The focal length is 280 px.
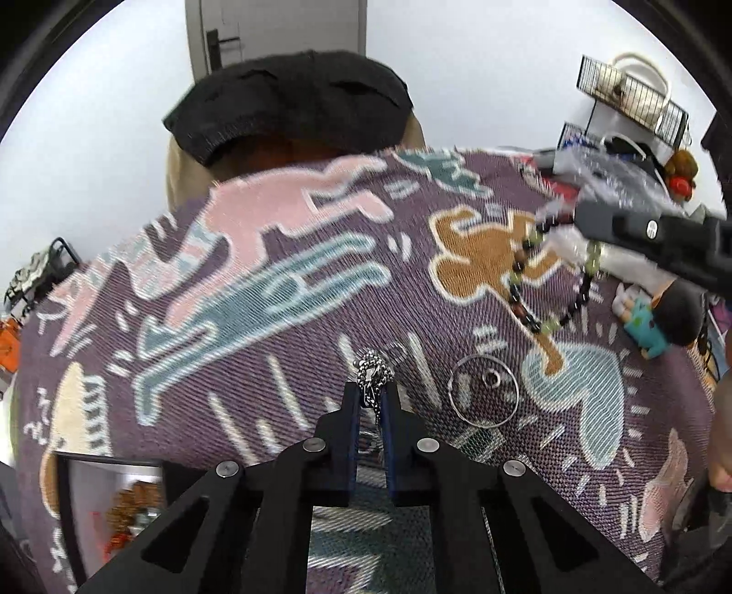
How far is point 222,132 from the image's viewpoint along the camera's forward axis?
32.4cm

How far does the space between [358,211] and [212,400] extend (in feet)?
0.716

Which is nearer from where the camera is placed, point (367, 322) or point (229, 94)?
point (367, 322)

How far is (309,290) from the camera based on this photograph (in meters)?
0.211

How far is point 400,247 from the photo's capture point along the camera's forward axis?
0.241 metres

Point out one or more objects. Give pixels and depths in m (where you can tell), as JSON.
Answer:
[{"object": "open box", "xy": [110, 492]}, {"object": "thin wire hoop", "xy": [483, 396]}, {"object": "patterned woven cloth", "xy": [256, 292], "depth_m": 0.210}, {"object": "silver chain", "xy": [374, 375]}, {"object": "beaded bracelet", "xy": [540, 292]}]

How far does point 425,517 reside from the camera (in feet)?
0.409

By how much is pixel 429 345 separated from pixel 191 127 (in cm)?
47.9

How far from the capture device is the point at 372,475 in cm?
13.9

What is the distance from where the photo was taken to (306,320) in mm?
196

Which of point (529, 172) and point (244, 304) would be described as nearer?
point (244, 304)

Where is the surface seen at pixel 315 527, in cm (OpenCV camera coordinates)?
(-2.9, 11.4, 12.0)

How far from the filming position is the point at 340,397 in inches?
6.54

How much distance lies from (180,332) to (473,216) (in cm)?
30.1

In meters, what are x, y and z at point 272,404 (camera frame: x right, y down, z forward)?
(-0.059, 0.053, 0.161)

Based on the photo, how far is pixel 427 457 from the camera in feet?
0.237

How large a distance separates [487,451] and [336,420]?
4.30 inches

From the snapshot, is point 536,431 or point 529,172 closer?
point 536,431
